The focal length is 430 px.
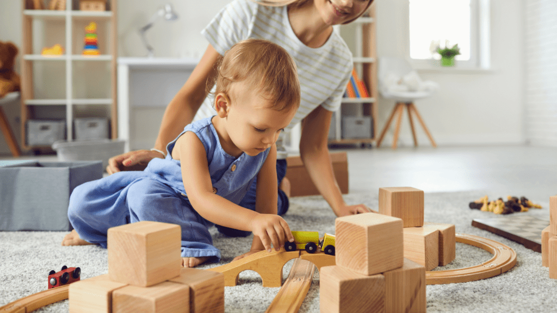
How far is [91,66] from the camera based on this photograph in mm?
3506

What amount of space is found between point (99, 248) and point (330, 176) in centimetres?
53

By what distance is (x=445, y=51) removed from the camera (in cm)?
391

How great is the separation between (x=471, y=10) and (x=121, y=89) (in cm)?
334

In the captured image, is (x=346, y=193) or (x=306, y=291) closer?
(x=306, y=291)

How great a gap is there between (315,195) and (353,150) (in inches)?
81.7

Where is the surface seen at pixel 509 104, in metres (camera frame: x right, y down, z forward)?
(2.31, -0.52, 4.28)

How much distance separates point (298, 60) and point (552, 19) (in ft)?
12.4

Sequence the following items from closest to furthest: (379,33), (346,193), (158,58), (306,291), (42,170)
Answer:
(306,291) → (42,170) → (346,193) → (158,58) → (379,33)

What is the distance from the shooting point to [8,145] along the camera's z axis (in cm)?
318

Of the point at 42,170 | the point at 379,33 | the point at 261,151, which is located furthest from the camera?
the point at 379,33

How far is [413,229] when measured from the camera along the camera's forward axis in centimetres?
69

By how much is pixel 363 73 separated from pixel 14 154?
2.82 meters

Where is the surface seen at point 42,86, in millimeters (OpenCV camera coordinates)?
(-1896, -561, 3439)

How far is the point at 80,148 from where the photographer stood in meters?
1.84

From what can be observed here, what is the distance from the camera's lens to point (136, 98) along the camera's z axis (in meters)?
3.57

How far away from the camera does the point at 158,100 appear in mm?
3594

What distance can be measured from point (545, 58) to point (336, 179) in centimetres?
345

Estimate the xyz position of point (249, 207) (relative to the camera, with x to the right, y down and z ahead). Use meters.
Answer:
(-0.07, 0.12, 1.00)

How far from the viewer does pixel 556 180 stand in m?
1.74

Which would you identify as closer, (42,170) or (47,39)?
(42,170)

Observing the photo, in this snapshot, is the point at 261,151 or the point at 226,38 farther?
the point at 226,38

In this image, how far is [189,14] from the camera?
3.60 meters
